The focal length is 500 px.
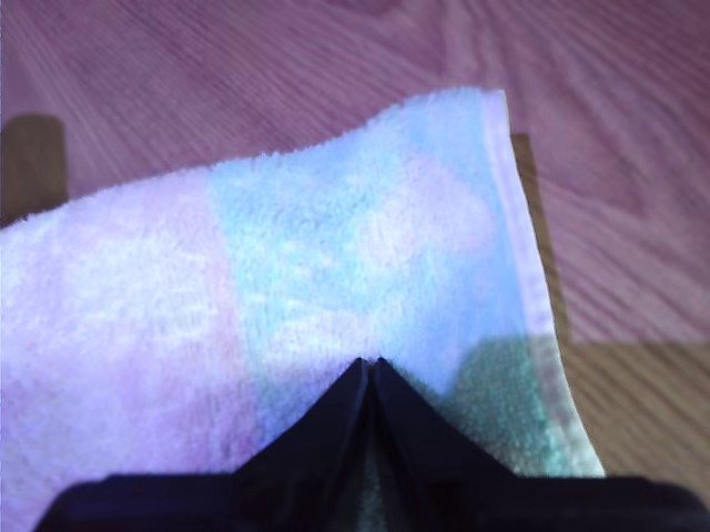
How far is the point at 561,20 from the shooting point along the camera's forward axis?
16.0 cm

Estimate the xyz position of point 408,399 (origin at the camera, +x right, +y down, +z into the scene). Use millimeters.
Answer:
(10, 27, 105)

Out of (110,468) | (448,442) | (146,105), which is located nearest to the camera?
(448,442)

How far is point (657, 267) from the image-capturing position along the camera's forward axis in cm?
13.6

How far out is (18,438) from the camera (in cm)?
13.1

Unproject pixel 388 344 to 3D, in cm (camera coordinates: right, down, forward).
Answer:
(0.7, 2.0, 13.1)

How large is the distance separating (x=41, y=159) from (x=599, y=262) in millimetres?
186

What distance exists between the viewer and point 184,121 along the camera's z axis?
17.2cm

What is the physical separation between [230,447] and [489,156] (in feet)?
0.341

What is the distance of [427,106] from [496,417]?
8.8 centimetres

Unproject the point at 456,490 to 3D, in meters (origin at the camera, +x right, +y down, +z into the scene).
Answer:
(0.011, 0.025, 0.058)

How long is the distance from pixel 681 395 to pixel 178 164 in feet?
0.532

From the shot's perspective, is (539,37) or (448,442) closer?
(448,442)

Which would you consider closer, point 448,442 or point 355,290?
point 448,442

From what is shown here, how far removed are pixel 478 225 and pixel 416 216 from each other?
0.017 meters

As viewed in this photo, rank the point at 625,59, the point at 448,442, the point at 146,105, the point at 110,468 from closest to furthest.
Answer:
the point at 448,442
the point at 110,468
the point at 625,59
the point at 146,105

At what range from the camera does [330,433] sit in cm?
9.0

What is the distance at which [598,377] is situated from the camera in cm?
13.1

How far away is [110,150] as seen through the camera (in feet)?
0.571

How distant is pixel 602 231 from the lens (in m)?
0.141

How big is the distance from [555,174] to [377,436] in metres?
0.090

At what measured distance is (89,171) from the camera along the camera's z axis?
0.173 m

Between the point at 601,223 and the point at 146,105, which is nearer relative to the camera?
the point at 601,223
